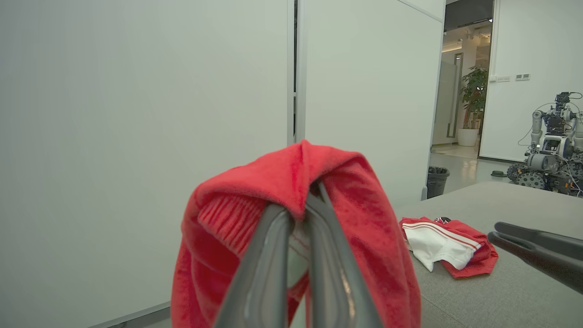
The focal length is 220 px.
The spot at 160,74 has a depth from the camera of 59.5 cm.
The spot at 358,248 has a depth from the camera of 9.0 cm.
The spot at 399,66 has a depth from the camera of 112.5 cm.
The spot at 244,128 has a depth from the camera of 74.8 cm.
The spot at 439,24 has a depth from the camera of 126.5 cm.
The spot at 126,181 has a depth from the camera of 59.1 cm.
